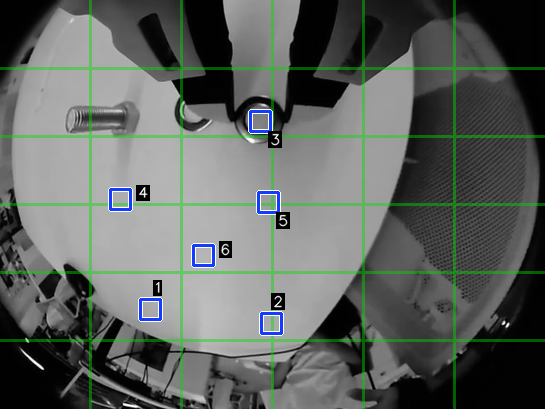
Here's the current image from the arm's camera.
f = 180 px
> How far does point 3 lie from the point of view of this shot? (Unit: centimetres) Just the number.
12.2
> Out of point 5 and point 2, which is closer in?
point 5
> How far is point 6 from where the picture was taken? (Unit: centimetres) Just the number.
16.0
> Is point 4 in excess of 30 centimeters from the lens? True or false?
False.
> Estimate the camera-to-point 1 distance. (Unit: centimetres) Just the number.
20.0
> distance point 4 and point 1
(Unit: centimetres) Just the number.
18.6
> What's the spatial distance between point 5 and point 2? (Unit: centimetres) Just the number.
17.5
